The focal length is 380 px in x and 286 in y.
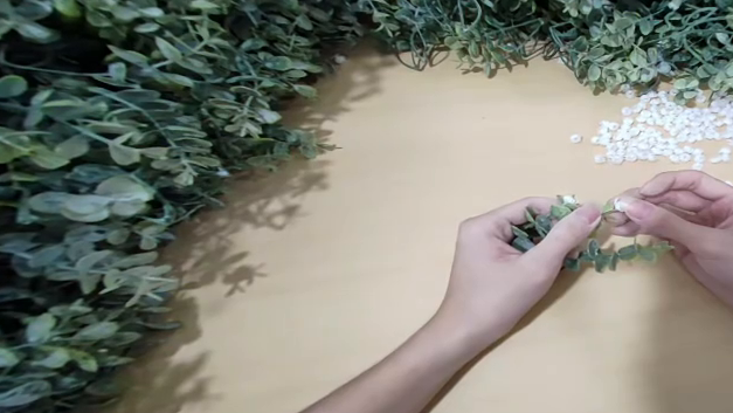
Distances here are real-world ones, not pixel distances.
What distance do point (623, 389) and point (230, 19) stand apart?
0.431 meters

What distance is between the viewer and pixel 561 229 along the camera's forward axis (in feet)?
0.638

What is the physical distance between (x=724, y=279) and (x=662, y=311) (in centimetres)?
5.8

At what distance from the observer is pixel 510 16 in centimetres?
35.0

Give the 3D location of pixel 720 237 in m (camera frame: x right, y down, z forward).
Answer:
(0.172, 0.023, 0.148)

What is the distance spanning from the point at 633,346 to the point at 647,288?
5.0 centimetres

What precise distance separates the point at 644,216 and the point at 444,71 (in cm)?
27.9

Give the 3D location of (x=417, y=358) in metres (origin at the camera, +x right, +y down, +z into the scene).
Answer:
(0.022, 0.105, 0.218)

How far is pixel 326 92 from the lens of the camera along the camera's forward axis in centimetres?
42.0

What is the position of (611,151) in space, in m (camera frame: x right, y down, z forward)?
(0.175, -0.062, 0.268)

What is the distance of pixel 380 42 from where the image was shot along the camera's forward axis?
42.6cm

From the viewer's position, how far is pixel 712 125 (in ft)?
0.784

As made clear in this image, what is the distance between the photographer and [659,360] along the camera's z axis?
186 mm

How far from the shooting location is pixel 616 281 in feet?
0.726

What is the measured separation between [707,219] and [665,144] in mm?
106

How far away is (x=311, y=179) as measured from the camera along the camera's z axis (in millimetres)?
373

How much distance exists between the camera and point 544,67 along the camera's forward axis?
344mm
